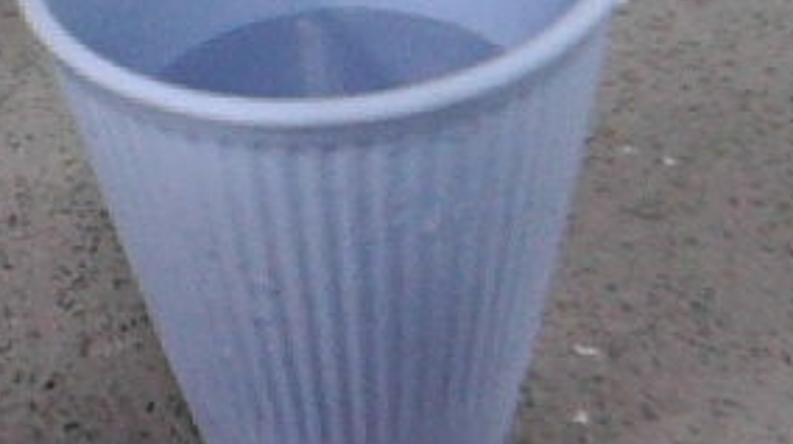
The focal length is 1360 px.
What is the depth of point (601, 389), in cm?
25.7
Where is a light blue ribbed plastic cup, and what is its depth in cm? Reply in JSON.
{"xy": [342, 238], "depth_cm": 17.2}
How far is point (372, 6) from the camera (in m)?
0.229
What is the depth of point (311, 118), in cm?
15.6
